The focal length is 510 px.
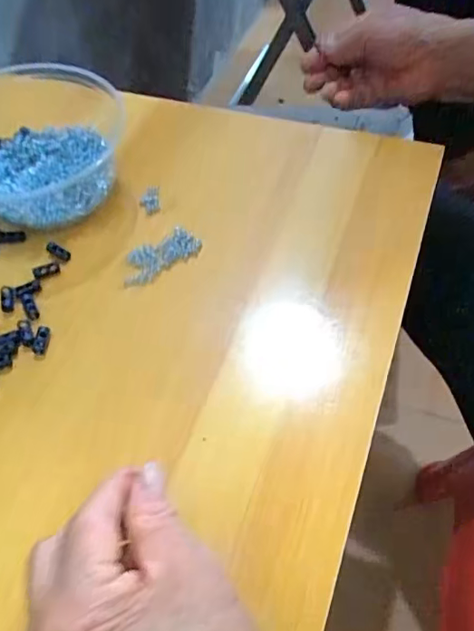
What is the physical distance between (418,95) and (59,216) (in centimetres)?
30.7

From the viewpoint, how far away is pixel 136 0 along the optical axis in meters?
1.230

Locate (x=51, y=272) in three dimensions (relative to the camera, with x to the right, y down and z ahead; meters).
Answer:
(-0.132, -0.029, 0.379)

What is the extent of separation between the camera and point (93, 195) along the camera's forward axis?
1.309ft

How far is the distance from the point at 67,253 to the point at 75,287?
0.029 metres

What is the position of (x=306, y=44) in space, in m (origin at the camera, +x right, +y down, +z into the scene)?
(0.148, -0.553, 1.102)

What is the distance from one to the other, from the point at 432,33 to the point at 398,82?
42 millimetres

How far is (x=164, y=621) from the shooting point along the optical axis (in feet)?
0.568

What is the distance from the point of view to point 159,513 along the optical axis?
0.711 feet

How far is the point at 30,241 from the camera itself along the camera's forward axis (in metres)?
0.396

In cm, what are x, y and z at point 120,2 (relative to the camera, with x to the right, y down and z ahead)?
(-26.5, -71.8, 126.2)

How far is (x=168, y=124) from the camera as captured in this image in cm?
45.7

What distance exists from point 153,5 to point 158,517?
4.293 ft

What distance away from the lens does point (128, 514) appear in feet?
0.717

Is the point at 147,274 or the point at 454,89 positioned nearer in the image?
the point at 147,274

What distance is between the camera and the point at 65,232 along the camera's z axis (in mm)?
393

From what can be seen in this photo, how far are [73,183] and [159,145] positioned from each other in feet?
0.271

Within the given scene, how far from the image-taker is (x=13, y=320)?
0.358 m

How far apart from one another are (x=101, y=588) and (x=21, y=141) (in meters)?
0.368
